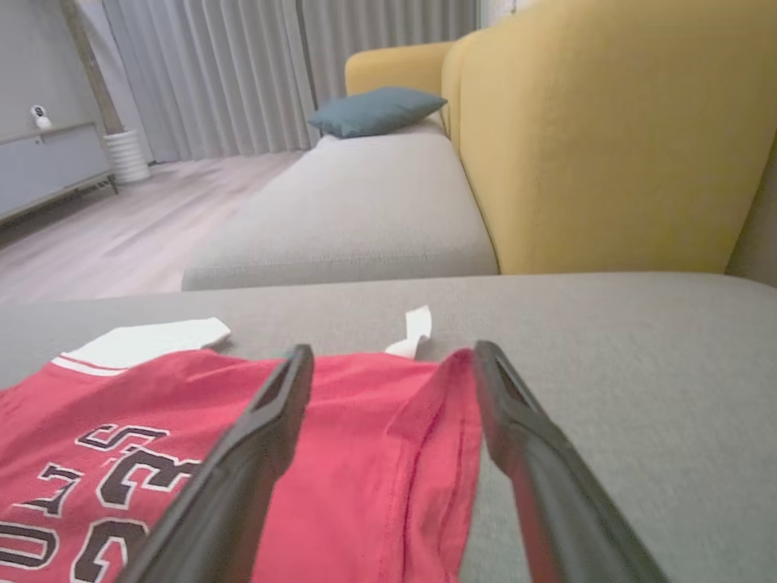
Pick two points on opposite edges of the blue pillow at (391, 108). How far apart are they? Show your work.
True size: about 52.6 cm
Edges: (318, 128), (436, 96)
Apparent size = sqrt((436 - 318)^2 + (128 - 96)^2) = 122 px
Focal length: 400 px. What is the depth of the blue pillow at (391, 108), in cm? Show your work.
Distance = focal length * true size / apparent size = 400 * 52.6 / 122 = 172.5 cm
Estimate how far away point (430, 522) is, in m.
0.210
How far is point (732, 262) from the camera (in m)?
0.555
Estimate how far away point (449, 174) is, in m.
0.986
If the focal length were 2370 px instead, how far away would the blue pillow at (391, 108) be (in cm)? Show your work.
Distance = focal length * true size / apparent size = 2370 * 52.6 / 122 = 1021.8 cm
